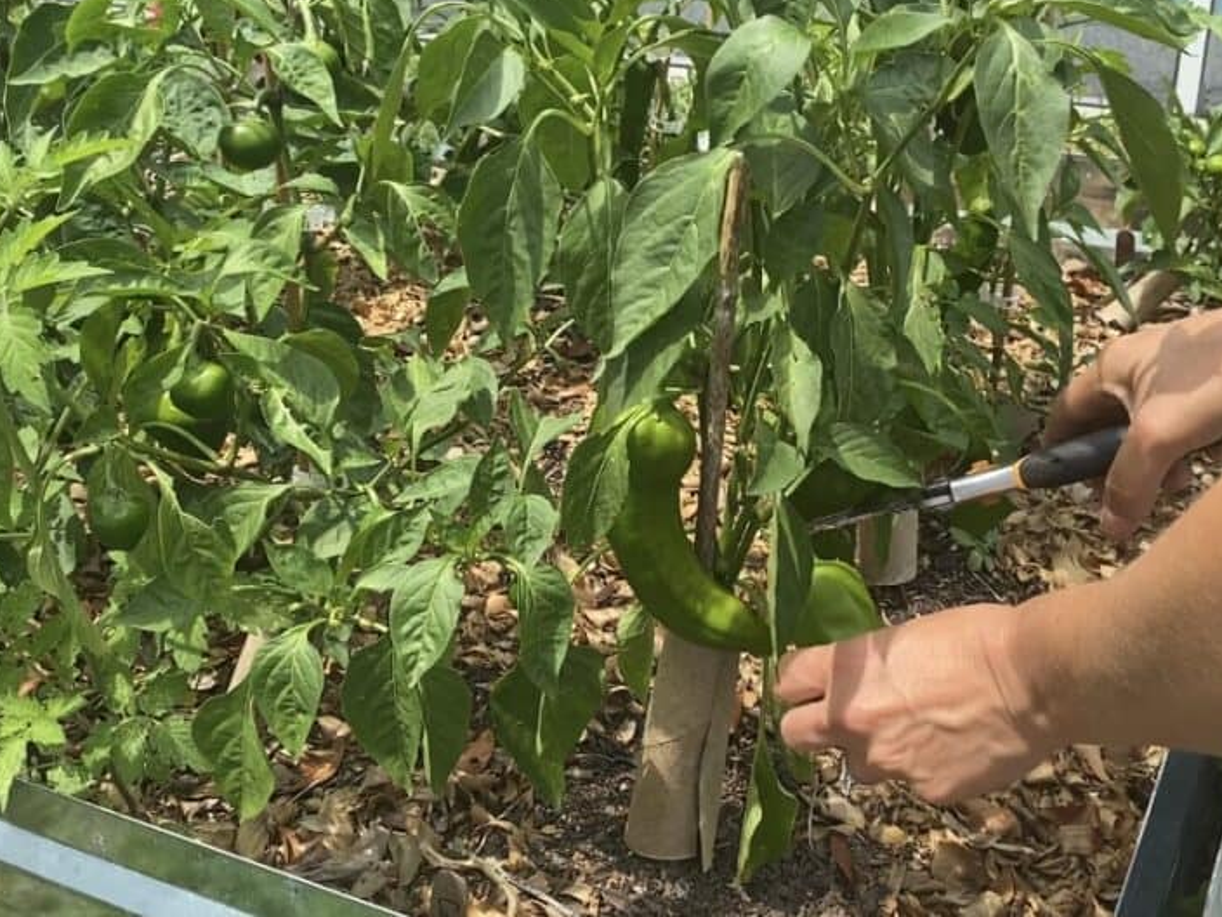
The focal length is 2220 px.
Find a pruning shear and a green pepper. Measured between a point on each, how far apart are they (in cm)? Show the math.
Pruning shear: at (1037, 471), depth ≈ 97.5 cm
Green pepper: at (670, 546), depth ≈ 99.9 cm
Gap across the image ≈ 16.5 cm
Depth gap = 99.9 − 97.5 = 2.4 cm
Distance = √(gap across the image² + depth gap²) = √(16.5² + 2.4²) = 16.7 cm
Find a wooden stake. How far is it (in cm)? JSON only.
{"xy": [688, 666], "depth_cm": 109.3}
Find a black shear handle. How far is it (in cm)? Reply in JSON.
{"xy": [1108, 445], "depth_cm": 97.7}
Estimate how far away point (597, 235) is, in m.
0.90
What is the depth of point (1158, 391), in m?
0.94
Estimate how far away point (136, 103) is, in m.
1.04
